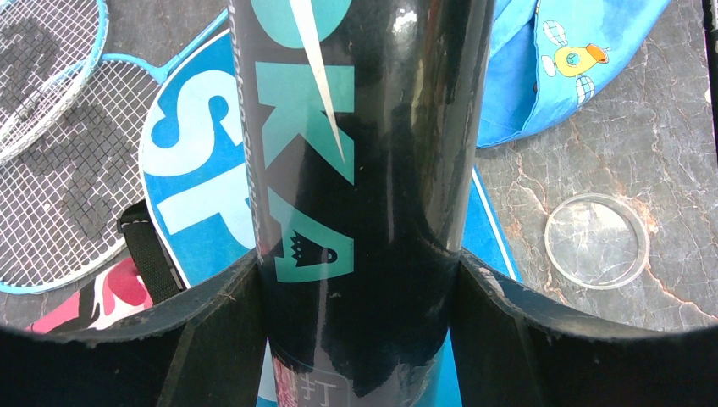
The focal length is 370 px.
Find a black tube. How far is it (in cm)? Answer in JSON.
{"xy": [360, 198], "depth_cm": 8.1}
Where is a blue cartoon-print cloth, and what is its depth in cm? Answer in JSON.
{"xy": [564, 41], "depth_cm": 25.7}
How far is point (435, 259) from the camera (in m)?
0.096
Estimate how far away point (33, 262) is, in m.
0.323
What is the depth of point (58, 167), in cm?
34.0
